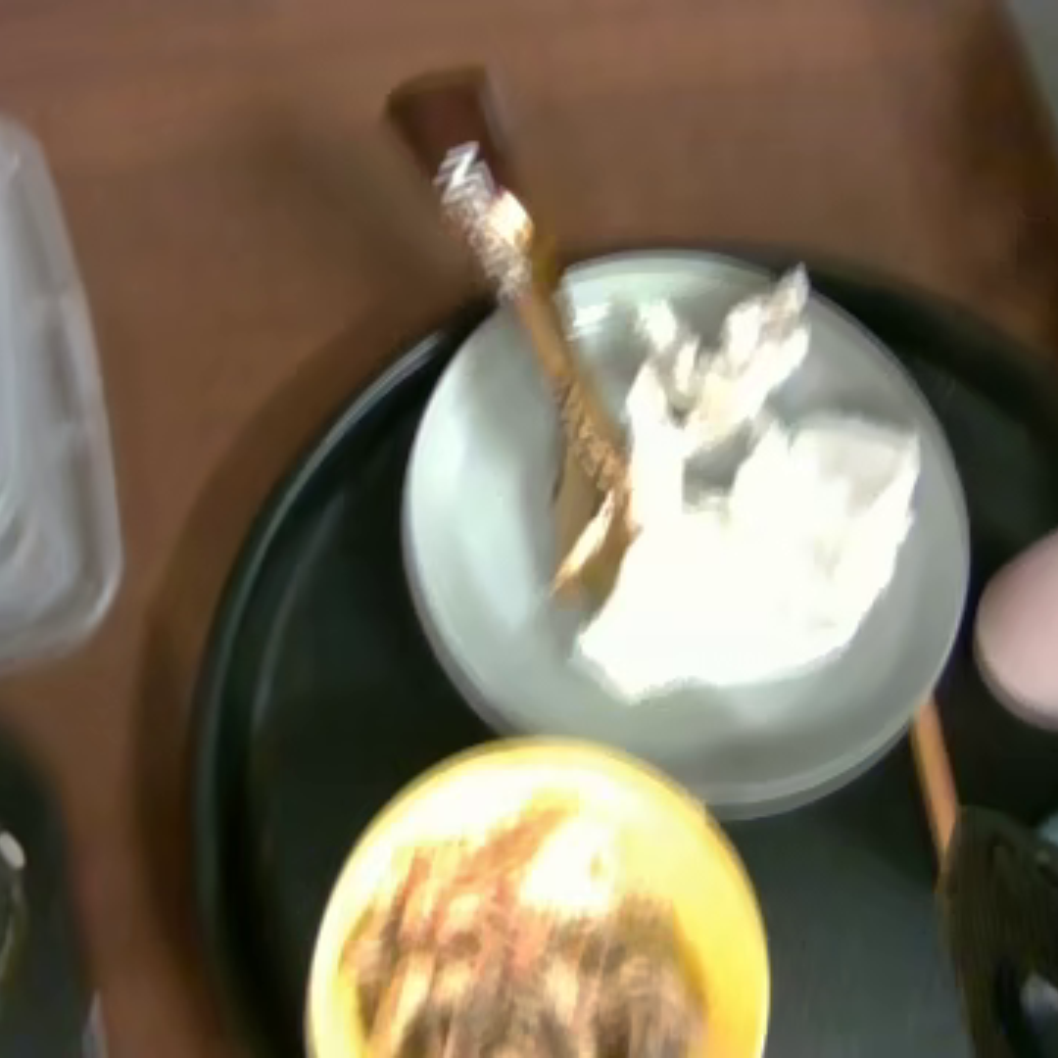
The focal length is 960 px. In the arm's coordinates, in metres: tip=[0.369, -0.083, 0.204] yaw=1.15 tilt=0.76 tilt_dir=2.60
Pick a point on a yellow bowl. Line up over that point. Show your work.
Yellow bowl: pixel (468, 794)
Where the gripper would land: (409, 842)
Gap right in the image ≈ 0.015 m
Gap up in the image ≈ 0.012 m
Image right, in the arm's axes = (cos(yaw), sin(yaw)) = (cos(1.15), sin(1.15)) = (0.408, 0.913)
Image up, in the arm's axes = (-sin(yaw), cos(yaw)) = (-0.913, 0.408)
Move = gap right × image right + gap up × image up = 0.015 × (0.408, 0.913) + 0.012 × (-0.913, 0.408) = (-0.005, 0.019) m
Goal = tip + move = (0.369, -0.083) + (-0.005, 0.019) = (0.364, -0.064) m
Distance to move = √((-0.005)² + 0.019²) = 0.01965 m
Lined up to begin with (within 0.02 m)? 0.01965 < 0.02, so yes
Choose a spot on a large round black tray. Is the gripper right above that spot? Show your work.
Large round black tray: pixel (330, 706)
Where the gripper would land: (409, 842)
Gap right in the image ≈ -0.025 m
Gap up in the image ≈ 0.040 m
Image right, in the arm's axes = (cos(yaw), sin(yaw)) = (cos(1.15), sin(1.15)) = (0.408, 0.913)
Image up, in the arm's axes = (-sin(yaw), cos(yaw)) = (-0.913, 0.408)
Move = gap right × image right + gap up × image up = -0.025 × (0.408, 0.913) + 0.040 × (-0.913, 0.408) = (-0.047, -0.007) m
Goal = tip + move = (0.369, -0.083) + (-0.047, -0.007) = (0.322, -0.090) m
Distance to move = √((-0.047)² + (-0.007)²) = 0.048 m
Lined up (within 0.02 m)? 0.048 ≥ 0.02, so no
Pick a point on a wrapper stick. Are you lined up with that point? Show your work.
Wrapper stick: pixel (442, 113)
Where the gripper would land: (409, 842)
Gap right in the image ≈ 0.002 m
Gap up in the image ≈ 0.215 m
Image right, in the arm's axes = (cos(yaw), sin(yaw)) = (cos(1.15), sin(1.15)) = (0.408, 0.913)
Image up, in the arm's axes = (-sin(yaw), cos(yaw)) = (-0.913, 0.408)
Move = gap right × image right + gap up × image up = 0.002 × (0.408, 0.913) + 0.215 × (-0.913, 0.408) = (-0.195, 0.090) m
Goal = tip + move = (0.369, -0.083) + (-0.195, 0.090) = (0.174, 0.007) m
Distance to move = √((-0.195)² + 0.090²) = 0.215 m
Lined up (within 0.02 m)? 0.215 ≥ 0.02, so no
